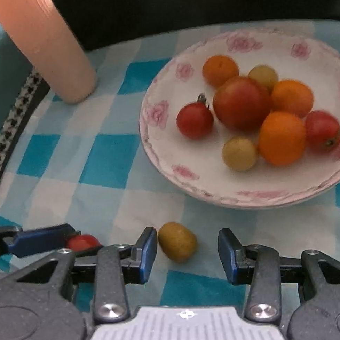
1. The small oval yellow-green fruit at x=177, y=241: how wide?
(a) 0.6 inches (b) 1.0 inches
b
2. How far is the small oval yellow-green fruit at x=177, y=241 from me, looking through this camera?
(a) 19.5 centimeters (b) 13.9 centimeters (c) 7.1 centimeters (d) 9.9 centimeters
b
